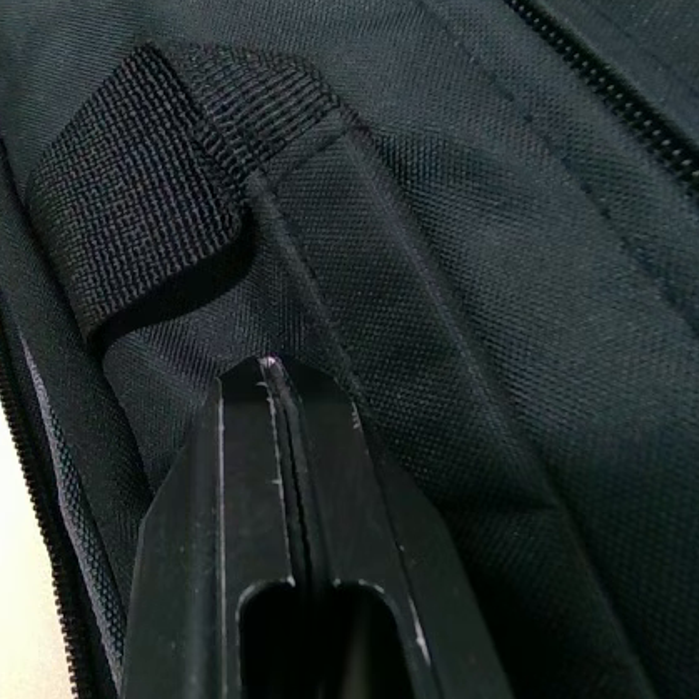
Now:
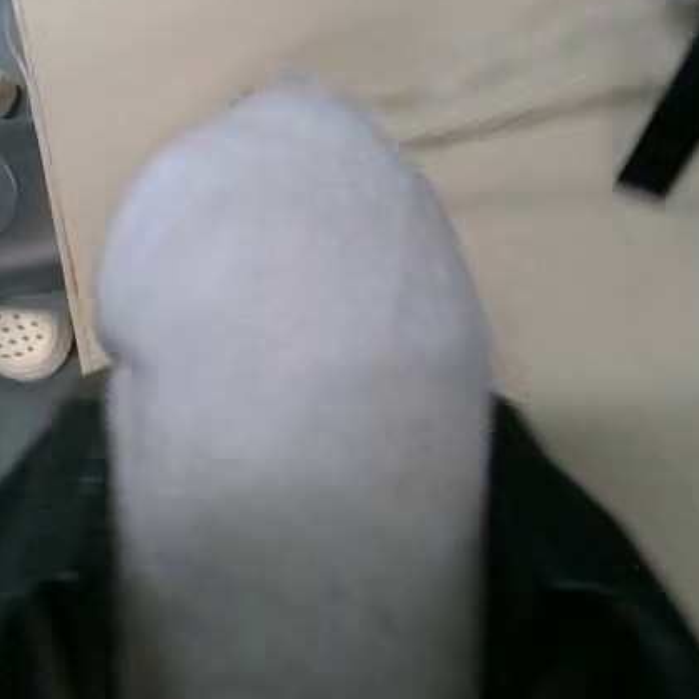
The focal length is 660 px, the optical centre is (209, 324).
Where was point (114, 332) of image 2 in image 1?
moved
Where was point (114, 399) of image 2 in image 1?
moved
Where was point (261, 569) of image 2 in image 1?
out of view
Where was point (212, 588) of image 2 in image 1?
out of view
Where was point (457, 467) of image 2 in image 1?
out of view
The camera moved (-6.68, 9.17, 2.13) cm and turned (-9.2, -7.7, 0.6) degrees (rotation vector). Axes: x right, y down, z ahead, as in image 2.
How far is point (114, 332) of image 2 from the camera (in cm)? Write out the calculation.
Match in image 1: it moved, so can't triangulate
Depth ≈ 7.4 cm
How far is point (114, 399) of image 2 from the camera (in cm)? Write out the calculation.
Match in image 1: it moved, so can't triangulate
Depth ≈ 7.3 cm
